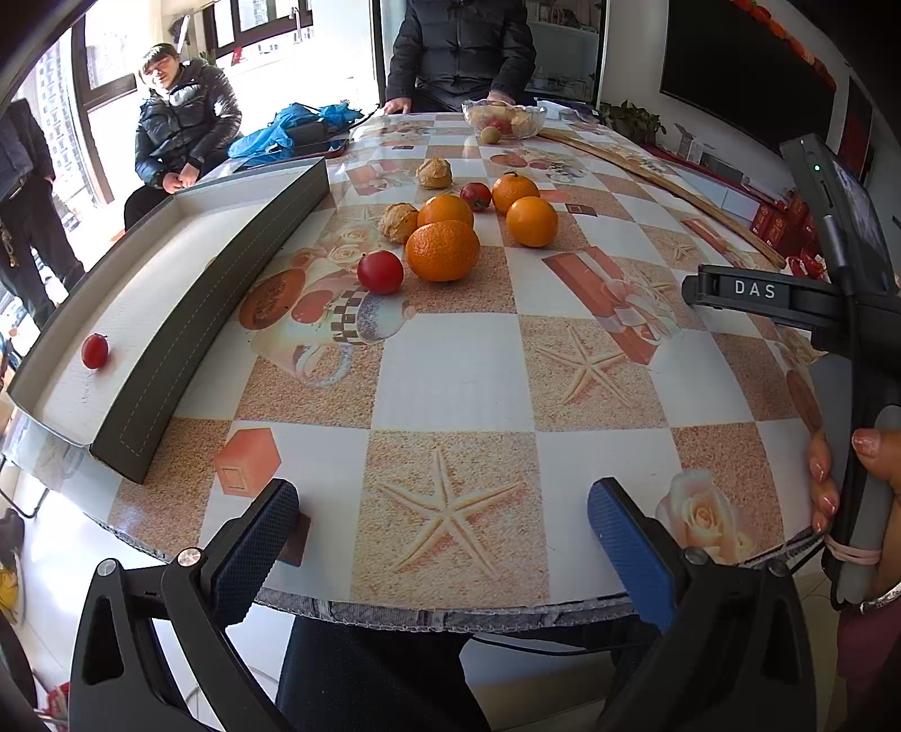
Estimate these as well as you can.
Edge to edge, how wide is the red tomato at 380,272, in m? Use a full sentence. The breadth of the red tomato at 380,272 is about 0.024 m.
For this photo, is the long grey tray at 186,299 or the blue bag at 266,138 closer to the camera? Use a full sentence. Looking at the long grey tray at 186,299 and the blue bag at 266,138, what sits nearer the lens is the long grey tray.
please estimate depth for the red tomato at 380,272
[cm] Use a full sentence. In this image, the depth of the red tomato at 380,272 is roughly 16.4 cm.
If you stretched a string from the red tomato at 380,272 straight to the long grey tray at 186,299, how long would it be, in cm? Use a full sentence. Between the red tomato at 380,272 and the long grey tray at 186,299, the distance is 10.0 cm.
